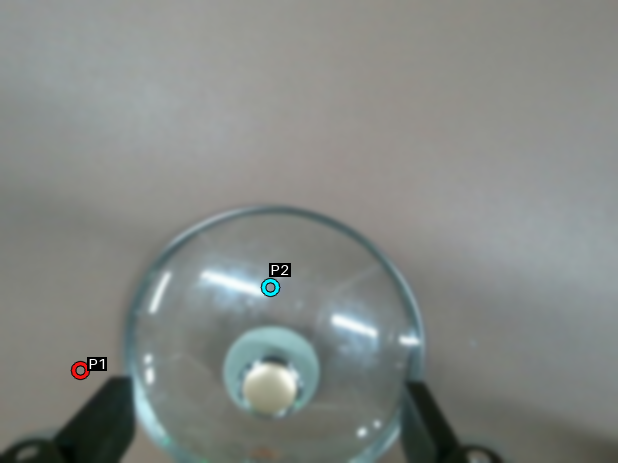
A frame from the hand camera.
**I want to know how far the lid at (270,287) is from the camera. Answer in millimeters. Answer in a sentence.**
The distance between the camera and the lid at (270,287) comes out to 361 mm.

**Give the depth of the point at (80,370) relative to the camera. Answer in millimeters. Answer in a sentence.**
The camera is separated from the point at (80,370) by 362 mm.

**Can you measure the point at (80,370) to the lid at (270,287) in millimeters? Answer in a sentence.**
Taking depth into account, the point at (80,370) and the lid at (270,287) are 170 mm apart.

